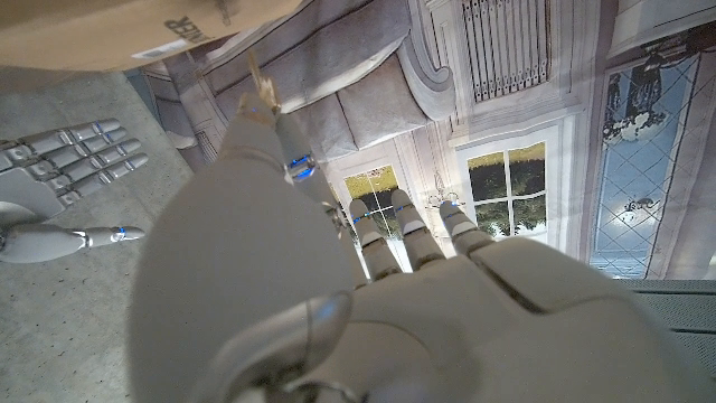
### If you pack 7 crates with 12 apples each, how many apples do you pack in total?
You pack 84 apples in total.

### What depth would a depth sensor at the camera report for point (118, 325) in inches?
28.7

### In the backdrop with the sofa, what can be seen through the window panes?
Greenery

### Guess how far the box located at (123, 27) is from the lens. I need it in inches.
4.4

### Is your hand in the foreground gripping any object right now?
No, the hand in the foreground doesn't appear to be gripping anything.

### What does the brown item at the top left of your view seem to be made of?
Cardboard

